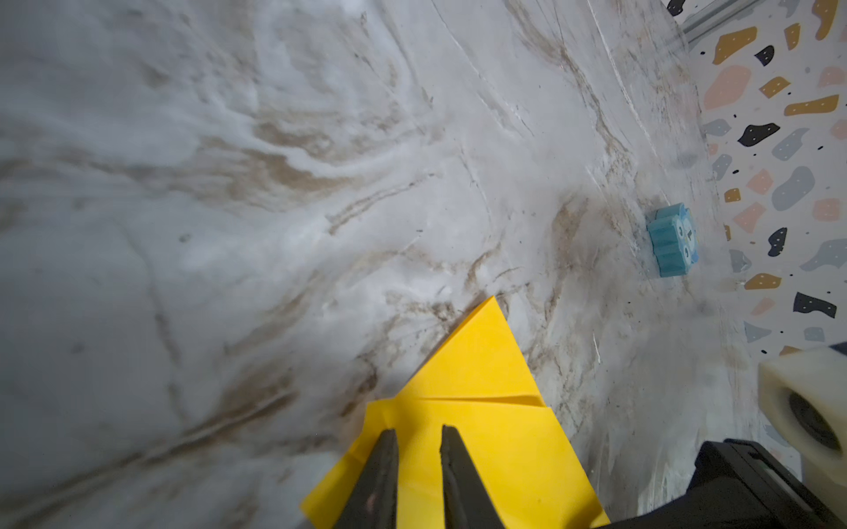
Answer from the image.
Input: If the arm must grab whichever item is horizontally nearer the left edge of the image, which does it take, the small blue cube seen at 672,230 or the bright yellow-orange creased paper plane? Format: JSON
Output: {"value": "the bright yellow-orange creased paper plane"}
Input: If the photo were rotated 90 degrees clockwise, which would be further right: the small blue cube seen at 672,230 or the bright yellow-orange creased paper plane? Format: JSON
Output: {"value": "the small blue cube"}
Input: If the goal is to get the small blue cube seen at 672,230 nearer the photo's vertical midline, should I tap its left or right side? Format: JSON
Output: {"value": "right"}
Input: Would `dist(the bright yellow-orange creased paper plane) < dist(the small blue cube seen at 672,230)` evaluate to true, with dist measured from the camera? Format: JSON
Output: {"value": "yes"}
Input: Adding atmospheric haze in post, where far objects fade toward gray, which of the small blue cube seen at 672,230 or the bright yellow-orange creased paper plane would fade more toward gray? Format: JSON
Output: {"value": "the small blue cube"}
